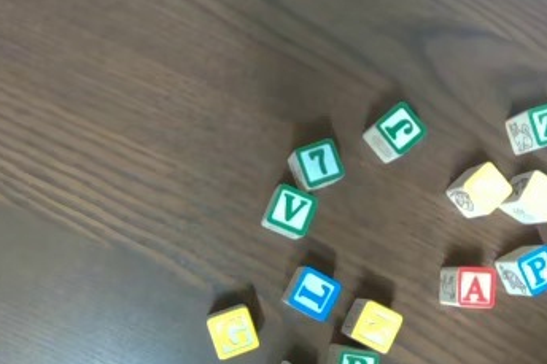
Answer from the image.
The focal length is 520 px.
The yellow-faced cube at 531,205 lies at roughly fifteen inches from the camera.
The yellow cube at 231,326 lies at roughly fourteen inches from the camera.
